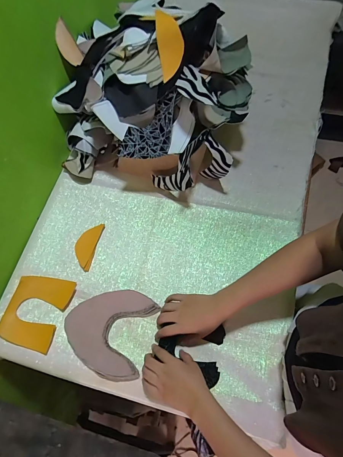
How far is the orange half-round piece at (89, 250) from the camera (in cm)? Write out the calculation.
Edges: (101, 223), (84, 271)
Physical size ≈ 11.6 cm
Size in pixels = √((101 − 84)² + (271 − 223)²) = 51 px
Focal length ≈ 270 px
Distance from the camera = focal length × physical size ÷ size in pixels = 270 × 11.6 ÷ 51 = 61.4 cm
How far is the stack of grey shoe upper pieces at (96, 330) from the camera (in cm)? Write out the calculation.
Edges: (69, 313), (157, 312)
Physical size ≈ 17.8 cm
Size in pixels = √((157 − 69)² + (313 − 312)²) = 88 px
Distance from the camera = focal length × physical size ÷ size in pixels = 270 × 17.8 ÷ 88 = 54.6 cm
